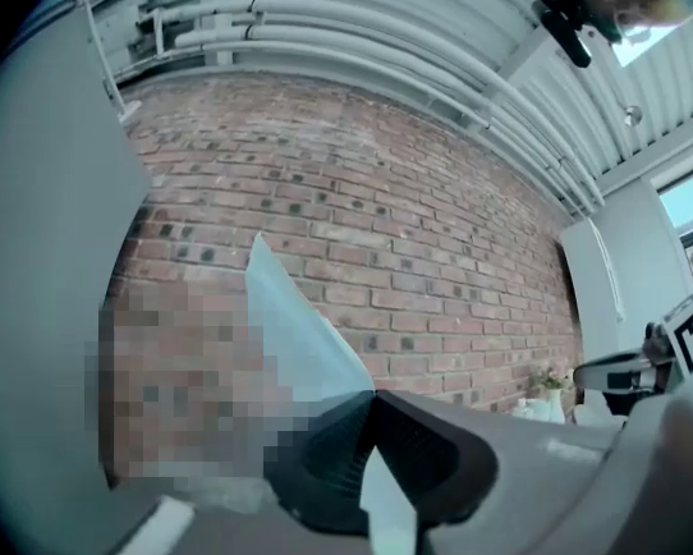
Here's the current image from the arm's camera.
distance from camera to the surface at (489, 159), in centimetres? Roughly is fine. Roughly 98cm
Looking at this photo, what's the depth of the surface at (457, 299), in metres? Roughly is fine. Roughly 0.56m
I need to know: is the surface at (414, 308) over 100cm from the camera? No
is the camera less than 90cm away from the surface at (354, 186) Yes
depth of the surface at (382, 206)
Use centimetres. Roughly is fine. Roughly 61cm
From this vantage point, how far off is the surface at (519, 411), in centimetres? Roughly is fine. Roughly 38cm
